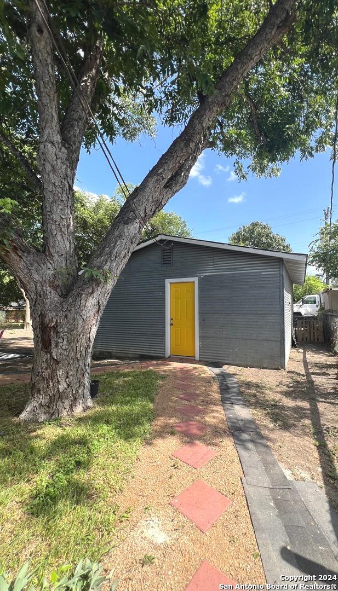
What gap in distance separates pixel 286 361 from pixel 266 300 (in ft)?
5.81

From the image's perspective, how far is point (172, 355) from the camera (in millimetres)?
7141

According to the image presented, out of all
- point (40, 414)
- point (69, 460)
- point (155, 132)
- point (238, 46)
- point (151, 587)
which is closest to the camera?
point (151, 587)

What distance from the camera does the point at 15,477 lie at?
1.83 m

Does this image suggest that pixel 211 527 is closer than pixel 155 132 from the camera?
Yes

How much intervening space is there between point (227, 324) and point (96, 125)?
5106 millimetres

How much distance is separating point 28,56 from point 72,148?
184cm

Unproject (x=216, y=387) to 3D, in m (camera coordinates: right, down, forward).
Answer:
(0.87, 1.71, 4.36)

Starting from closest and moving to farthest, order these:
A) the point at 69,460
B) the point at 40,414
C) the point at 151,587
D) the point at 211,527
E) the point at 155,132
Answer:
the point at 151,587, the point at 211,527, the point at 69,460, the point at 40,414, the point at 155,132

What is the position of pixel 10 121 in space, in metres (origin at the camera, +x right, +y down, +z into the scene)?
(-2.79, -3.06, 4.13)

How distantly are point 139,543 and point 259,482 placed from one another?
109cm

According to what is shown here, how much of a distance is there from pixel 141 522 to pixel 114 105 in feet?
20.9

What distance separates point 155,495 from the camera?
69.6 inches

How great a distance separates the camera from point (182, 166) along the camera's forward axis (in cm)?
347

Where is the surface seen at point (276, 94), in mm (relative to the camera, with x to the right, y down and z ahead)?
(2577, -4794, 5617)

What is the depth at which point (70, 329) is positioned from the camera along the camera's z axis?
278 centimetres

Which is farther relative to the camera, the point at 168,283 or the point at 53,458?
the point at 168,283

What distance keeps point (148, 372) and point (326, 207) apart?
19662mm

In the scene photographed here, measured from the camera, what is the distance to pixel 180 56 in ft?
12.7

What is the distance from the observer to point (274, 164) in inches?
270

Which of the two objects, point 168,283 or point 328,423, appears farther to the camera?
point 168,283

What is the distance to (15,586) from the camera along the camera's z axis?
102 centimetres

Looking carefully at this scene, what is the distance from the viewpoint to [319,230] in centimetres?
1534
